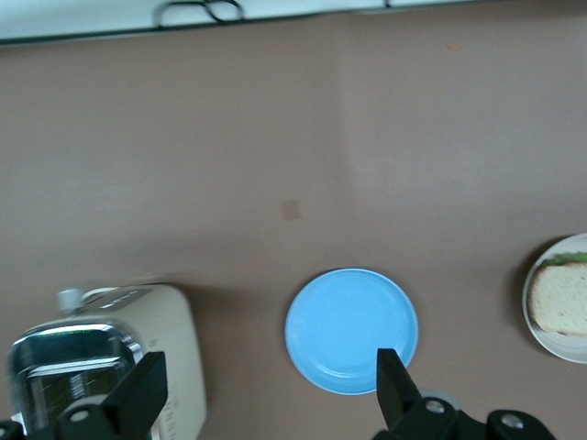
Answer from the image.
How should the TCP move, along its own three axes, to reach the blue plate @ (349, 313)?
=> In the tool frame, the offset from the fingertips to the blue plate @ (349, 313) is 9.3cm to the right, 11.2cm down and 38.1cm forward.
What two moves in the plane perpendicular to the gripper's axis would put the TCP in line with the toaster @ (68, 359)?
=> The sideways and vertical offset from the gripper's axis to the toaster @ (68, 359) is 23.7cm to the left and 10.4cm down.
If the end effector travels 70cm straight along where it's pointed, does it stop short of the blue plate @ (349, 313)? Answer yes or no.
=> no
